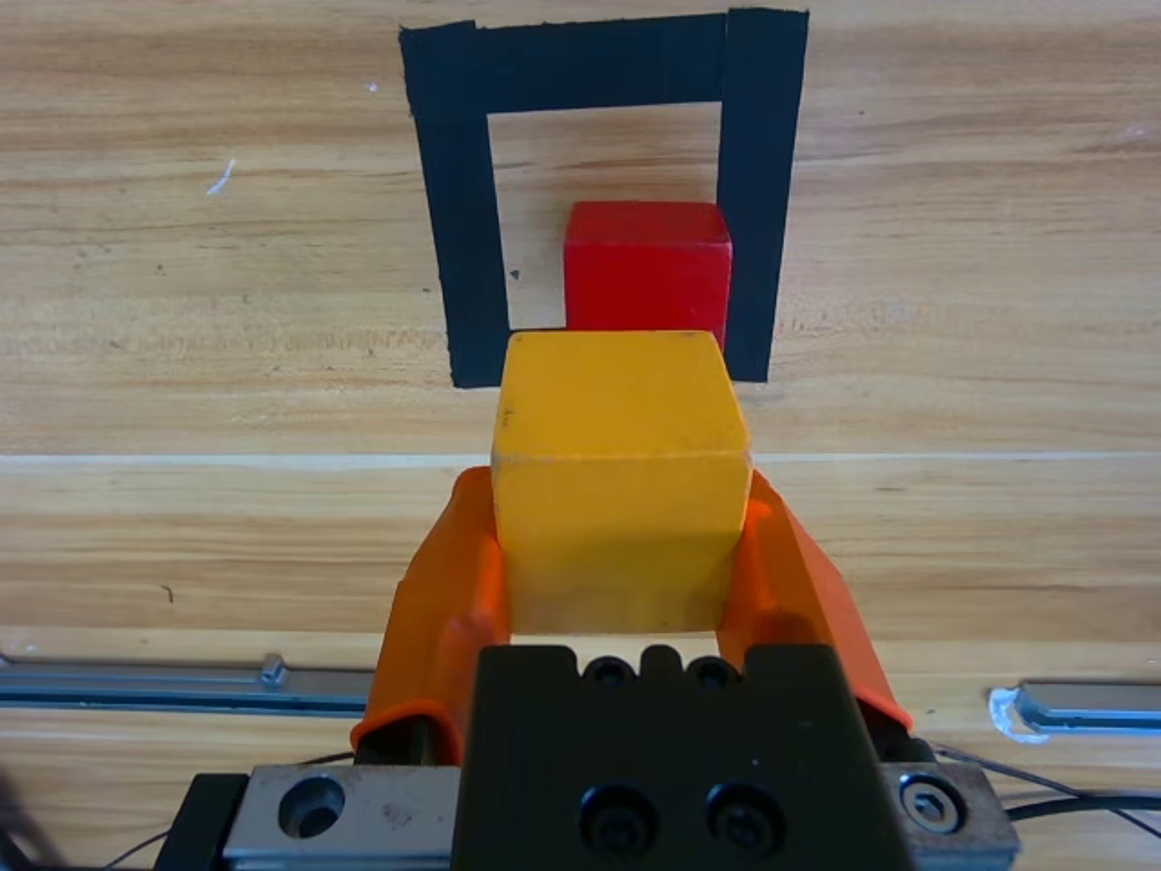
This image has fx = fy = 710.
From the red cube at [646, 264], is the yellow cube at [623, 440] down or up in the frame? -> Down
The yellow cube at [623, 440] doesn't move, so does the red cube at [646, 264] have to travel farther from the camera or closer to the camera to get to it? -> Closer
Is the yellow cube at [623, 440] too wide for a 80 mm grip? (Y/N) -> N
